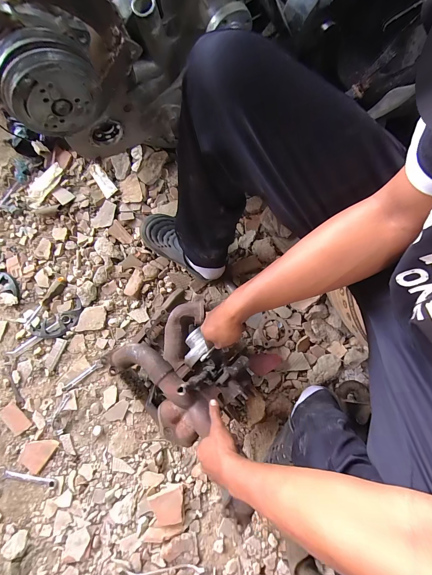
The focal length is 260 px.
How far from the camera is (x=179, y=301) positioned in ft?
2.446

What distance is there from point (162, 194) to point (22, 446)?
78.6 cm

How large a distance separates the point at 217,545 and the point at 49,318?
72.4 centimetres

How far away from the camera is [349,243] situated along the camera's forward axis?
325mm

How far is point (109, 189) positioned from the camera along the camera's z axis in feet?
2.563

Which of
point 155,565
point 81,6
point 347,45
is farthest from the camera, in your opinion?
point 155,565

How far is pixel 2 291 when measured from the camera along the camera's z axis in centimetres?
72.8

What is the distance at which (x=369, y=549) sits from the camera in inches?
9.30

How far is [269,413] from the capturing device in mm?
687

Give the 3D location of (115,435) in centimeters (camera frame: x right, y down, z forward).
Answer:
(-26.4, 38.7, 67.4)

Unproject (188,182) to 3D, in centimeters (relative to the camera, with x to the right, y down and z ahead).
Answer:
(-5.4, -20.1, 48.8)

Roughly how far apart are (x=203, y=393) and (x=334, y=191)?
0.450m

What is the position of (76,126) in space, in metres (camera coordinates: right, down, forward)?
(-0.213, -0.246, 0.386)

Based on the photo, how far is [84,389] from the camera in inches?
27.21

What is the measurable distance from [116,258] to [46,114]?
1.450 ft

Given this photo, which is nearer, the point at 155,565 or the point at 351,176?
the point at 351,176

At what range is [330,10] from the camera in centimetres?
49.1

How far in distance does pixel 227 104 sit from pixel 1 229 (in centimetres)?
82.4

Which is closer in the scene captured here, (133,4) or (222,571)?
(133,4)

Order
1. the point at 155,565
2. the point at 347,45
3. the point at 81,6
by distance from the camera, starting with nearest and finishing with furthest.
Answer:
the point at 81,6
the point at 347,45
the point at 155,565

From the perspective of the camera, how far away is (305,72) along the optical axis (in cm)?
32.5

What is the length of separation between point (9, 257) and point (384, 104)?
1004 millimetres

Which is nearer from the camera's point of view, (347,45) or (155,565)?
(347,45)
